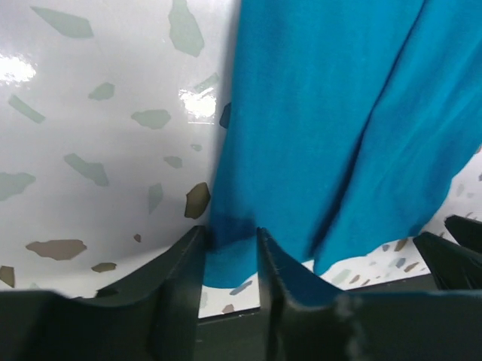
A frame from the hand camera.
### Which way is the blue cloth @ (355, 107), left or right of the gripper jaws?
right

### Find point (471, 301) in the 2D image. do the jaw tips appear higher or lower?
higher

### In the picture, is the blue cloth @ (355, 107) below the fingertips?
no

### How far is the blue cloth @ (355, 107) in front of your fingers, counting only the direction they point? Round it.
2 inches

